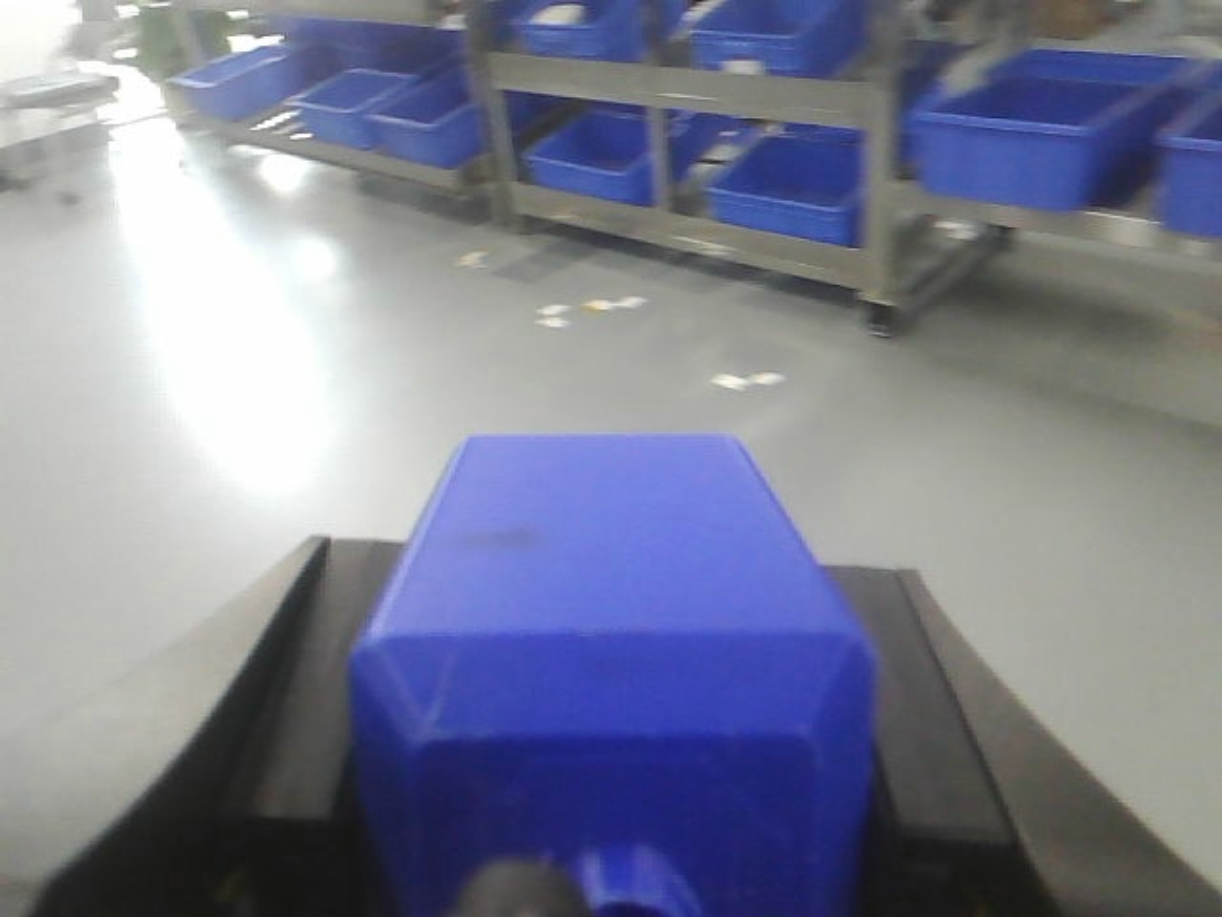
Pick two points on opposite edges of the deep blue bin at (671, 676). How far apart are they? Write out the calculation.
Actual size ≈ 4.3 cm
Edge pixels: (352, 676), (871, 676)
Size in the image = 871 − 352 = 519 px
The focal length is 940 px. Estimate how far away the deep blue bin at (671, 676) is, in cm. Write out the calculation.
Distance from the camera = focal length × actual size / size in the image = 940 × 4.3 / 519 = 7.8 cm
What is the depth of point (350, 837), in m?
0.081
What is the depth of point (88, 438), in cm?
225.5
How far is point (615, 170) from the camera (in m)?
2.715
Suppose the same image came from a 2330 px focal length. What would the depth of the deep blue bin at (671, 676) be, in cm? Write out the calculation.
Distance from the camera = focal length × actual size / size in the image = 2330 × 4.3 / 519 = 19.3 cm
